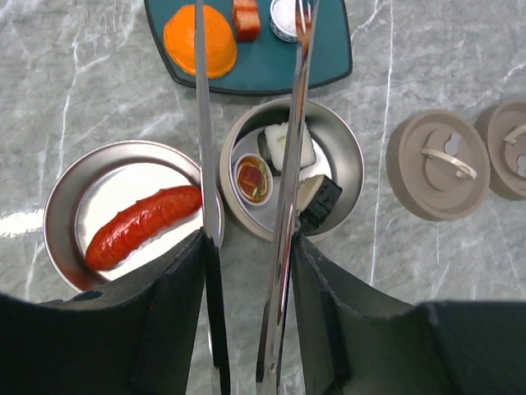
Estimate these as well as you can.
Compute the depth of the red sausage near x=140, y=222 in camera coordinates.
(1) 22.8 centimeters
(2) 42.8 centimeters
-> 1
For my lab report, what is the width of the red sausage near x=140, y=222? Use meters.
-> 0.026 meters
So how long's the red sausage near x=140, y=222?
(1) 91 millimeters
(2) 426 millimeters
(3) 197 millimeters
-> 1
